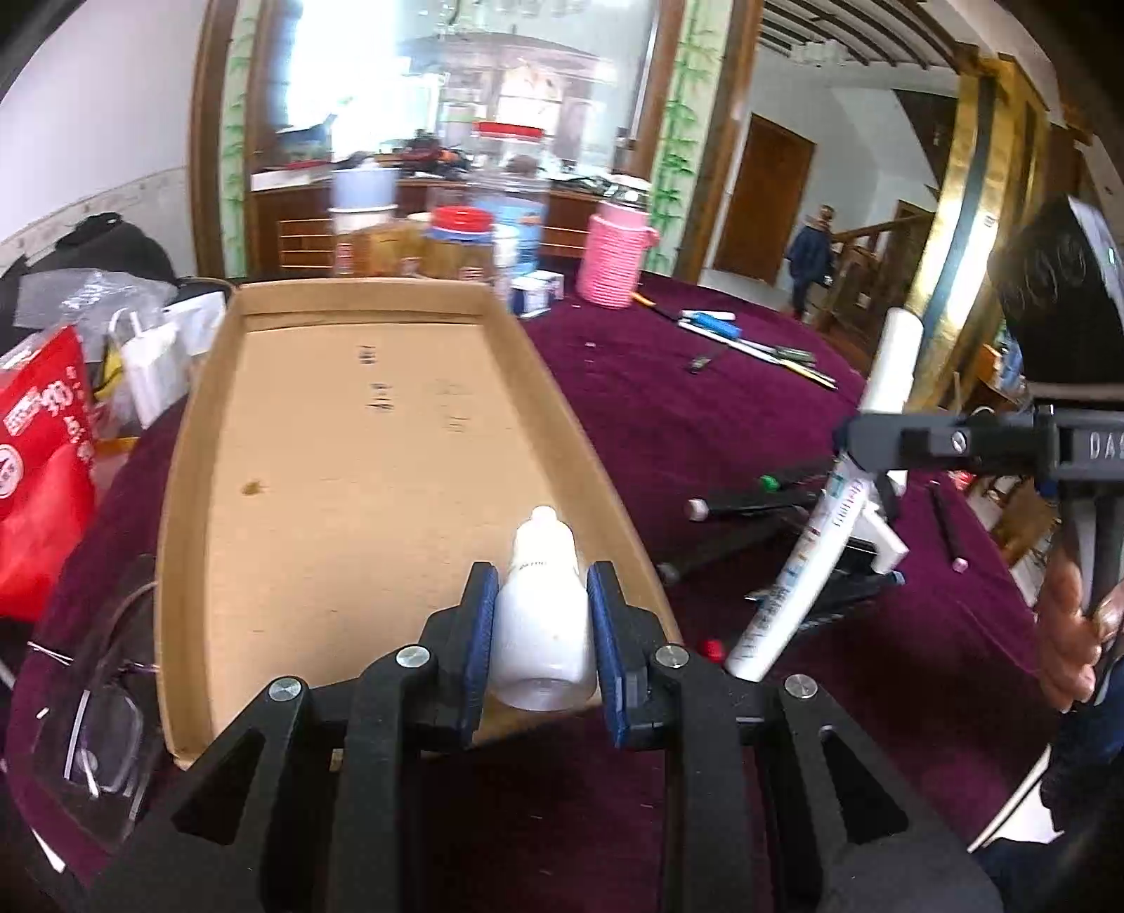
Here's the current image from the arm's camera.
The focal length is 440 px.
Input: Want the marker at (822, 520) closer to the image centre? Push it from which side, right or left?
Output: right
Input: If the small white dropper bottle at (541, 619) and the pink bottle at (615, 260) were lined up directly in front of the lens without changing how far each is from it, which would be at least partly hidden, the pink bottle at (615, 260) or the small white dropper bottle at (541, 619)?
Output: the pink bottle
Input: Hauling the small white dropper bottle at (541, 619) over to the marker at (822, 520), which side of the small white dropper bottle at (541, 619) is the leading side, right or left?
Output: right
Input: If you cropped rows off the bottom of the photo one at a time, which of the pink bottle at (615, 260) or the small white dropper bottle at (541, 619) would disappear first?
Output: the small white dropper bottle
